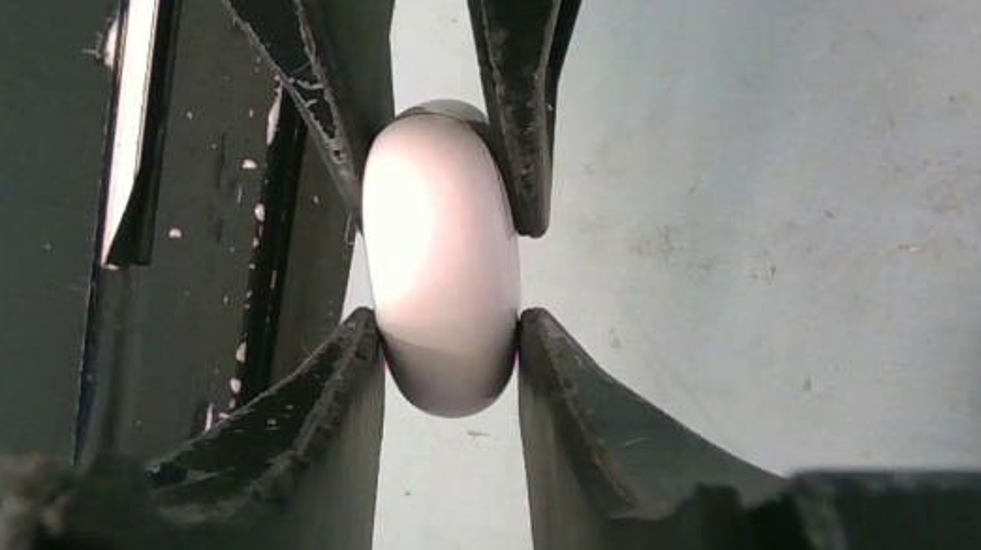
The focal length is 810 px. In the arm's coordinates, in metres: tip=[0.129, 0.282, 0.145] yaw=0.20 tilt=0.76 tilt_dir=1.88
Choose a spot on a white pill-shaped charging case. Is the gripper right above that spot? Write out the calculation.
White pill-shaped charging case: pixel (436, 211)
Going straight down, the gripper lands at: (448, 323)
Offset right in the image ≈ -0.001 m
Offset up in the image ≈ 0.023 m
Image right, in the arm's axes = (cos(yaw), sin(yaw)) = (cos(0.20), sin(0.20)) = (0.980, 0.199)
Image up, in the arm's axes = (-sin(yaw), cos(yaw)) = (-0.199, 0.980)
Move = offset right · image right + offset up · image up = -0.001 · (0.980, 0.199) + 0.023 · (-0.199, 0.980) = (-0.006, 0.022) m
Target = tip + move = (0.129, 0.282) + (-0.006, 0.022) = (0.123, 0.304) m
Distance to move = √((-0.006)² + 0.022²) = 0.023 m
Lined up (within 0.02 m)? 0.023 ≥ 0.02, so no
